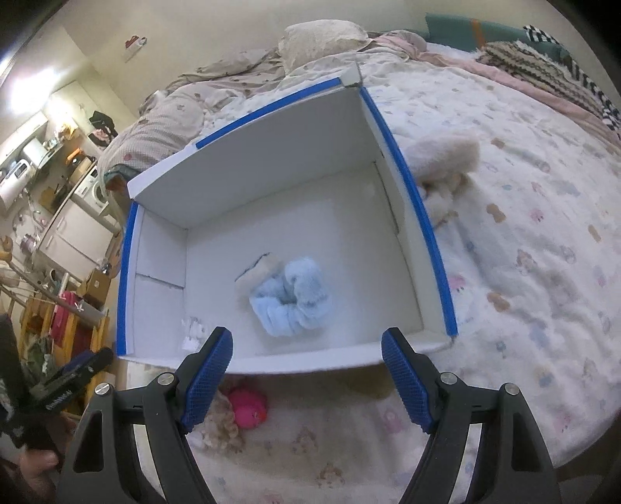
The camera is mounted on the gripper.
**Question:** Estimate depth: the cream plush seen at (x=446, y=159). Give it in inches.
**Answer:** roughly 8.6 in

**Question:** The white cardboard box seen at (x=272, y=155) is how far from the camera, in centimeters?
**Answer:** roughly 26.0 cm

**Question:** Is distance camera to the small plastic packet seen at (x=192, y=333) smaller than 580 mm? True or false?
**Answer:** true

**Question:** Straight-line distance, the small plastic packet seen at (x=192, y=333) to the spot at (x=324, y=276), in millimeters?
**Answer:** roughly 205 mm

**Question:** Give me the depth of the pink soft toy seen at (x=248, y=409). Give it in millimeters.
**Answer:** roughly 205 mm

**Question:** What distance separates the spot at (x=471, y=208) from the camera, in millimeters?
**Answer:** roughly 244 mm

